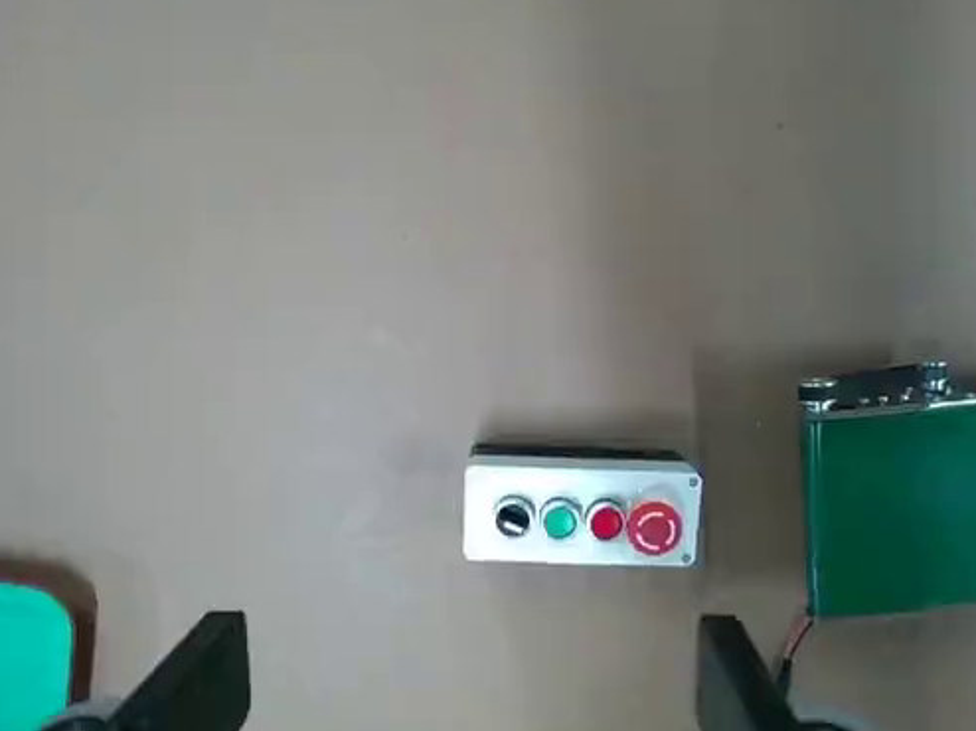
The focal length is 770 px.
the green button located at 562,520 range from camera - 54 centimeters
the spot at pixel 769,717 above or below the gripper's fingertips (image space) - below
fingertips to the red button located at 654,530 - 40 centimeters
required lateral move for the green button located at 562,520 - right
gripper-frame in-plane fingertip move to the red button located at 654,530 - right 10 centimeters; down 10 centimeters
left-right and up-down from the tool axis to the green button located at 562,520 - right 3 centimeters; down 10 centimeters
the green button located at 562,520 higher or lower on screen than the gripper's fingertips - higher
